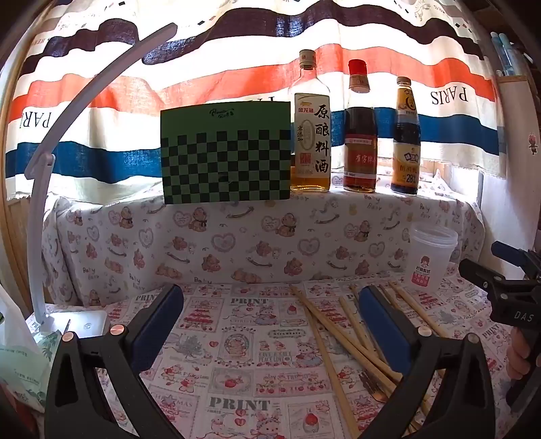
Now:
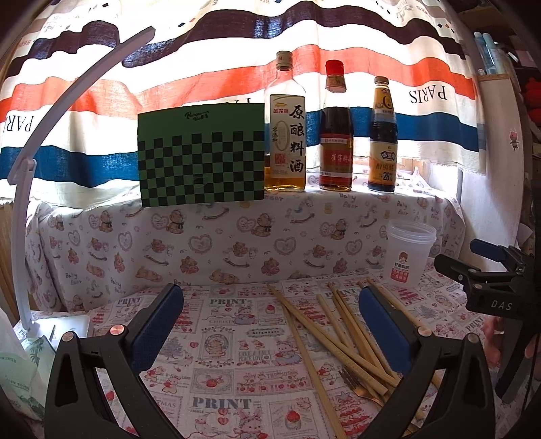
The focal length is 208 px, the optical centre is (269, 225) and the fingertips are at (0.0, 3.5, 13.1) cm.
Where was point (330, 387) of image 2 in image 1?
[349, 391]
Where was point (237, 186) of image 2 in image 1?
[263, 185]
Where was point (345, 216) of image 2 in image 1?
[369, 218]
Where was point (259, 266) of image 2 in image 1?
[282, 266]
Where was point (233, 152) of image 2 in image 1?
[259, 150]
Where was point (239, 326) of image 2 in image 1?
[260, 326]
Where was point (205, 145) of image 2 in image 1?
[230, 142]
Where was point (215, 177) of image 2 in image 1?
[240, 175]
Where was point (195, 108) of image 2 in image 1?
[220, 106]
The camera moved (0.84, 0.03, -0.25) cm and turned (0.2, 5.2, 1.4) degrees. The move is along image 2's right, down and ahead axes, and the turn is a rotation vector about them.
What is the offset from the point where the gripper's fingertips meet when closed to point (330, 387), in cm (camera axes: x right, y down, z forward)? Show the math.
Same point in image 1: (349, 391)
Lens distortion: too large to triangulate
Estimated depth ≈ 14.6 cm
Right of the camera ≈ 5.8 cm
Down from the camera ≈ 15.4 cm
From the fingertips = (right, down, depth) - fingertips = (5.8, 15.4, 14.6) - (0.0, 3.5, 13.1) = (5.8, 11.9, 1.5) cm
If I closed now, would that point be between the fingertips? no
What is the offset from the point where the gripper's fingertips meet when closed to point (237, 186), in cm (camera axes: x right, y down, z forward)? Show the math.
Same point in image 1: (263, 185)
Lens distortion: small
Without the rotation = (263, 185) rotated by (-0.2, -5.2, -1.4) degrees = (243, 186)
Parallax in x = 243 - 237 = 6 px, too small to triangulate
Estimated depth ≈ 26.8 cm
Right of the camera ≈ -4.1 cm
Down from the camera ≈ -5.2 cm
From the fingertips = (right, down, depth) - fingertips = (-4.1, -5.2, 26.8) - (0.0, 3.5, 13.1) = (-4.1, -8.7, 13.7) cm
If I closed now, would that point be between the fingertips? no
